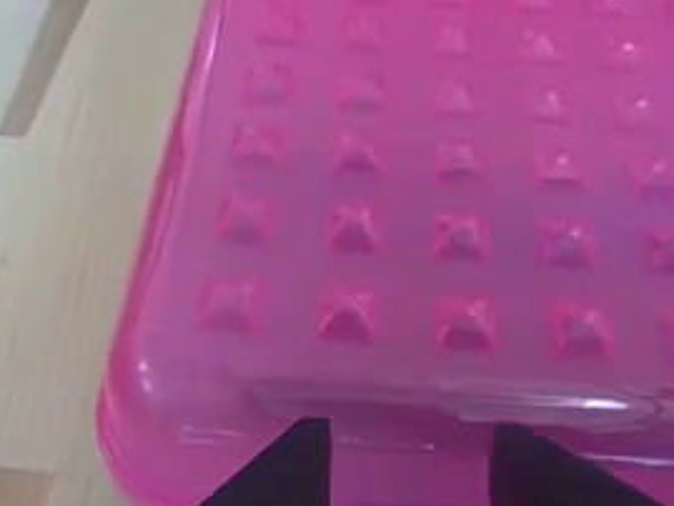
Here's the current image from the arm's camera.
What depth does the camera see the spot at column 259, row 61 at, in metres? 0.159 m
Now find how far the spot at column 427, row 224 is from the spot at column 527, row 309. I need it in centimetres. 2.2 cm
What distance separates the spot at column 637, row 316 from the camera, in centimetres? 12.4 cm
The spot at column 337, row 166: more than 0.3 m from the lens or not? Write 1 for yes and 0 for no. 0
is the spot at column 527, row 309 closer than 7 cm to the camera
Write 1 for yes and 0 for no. 0
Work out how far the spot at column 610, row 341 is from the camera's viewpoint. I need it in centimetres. 12.1 cm
